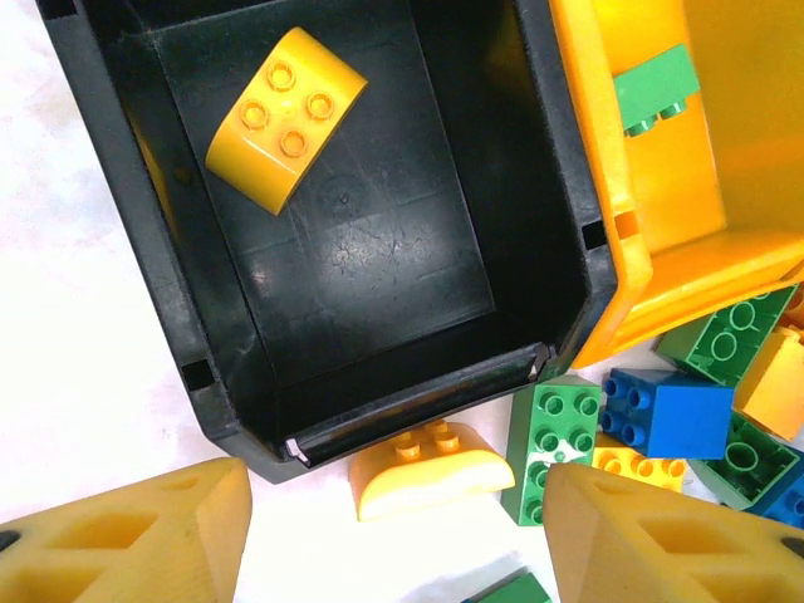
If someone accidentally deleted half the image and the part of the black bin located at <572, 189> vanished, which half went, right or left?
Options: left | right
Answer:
right
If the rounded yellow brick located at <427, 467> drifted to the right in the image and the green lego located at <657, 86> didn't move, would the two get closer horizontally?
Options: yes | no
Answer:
yes
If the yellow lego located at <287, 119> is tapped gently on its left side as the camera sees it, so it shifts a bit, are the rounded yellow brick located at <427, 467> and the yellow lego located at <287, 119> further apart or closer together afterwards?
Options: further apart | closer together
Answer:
closer together
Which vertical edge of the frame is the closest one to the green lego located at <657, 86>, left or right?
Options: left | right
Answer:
right
